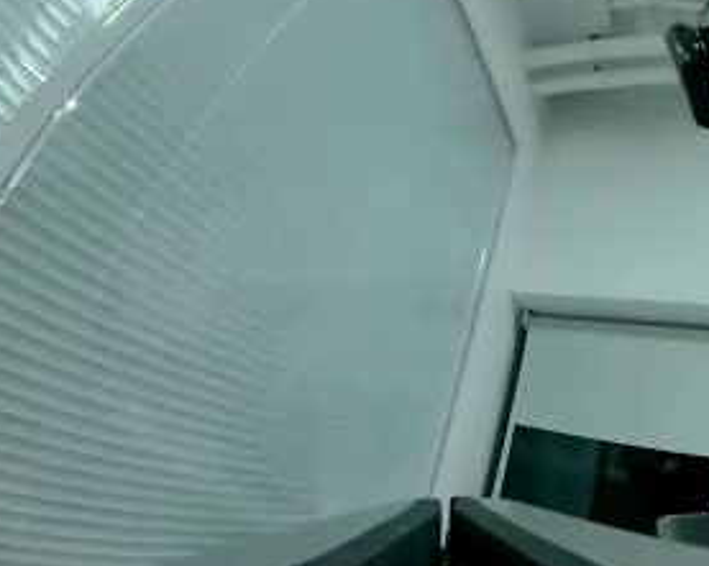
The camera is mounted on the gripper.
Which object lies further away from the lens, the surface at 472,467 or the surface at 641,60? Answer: surface at 641,60
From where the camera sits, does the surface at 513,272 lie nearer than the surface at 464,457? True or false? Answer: false
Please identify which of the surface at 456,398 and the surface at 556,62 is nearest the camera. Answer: surface at 456,398
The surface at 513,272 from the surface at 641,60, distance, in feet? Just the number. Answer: 4
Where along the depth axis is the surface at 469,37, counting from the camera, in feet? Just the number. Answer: 4
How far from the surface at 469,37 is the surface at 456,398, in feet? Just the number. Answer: 4
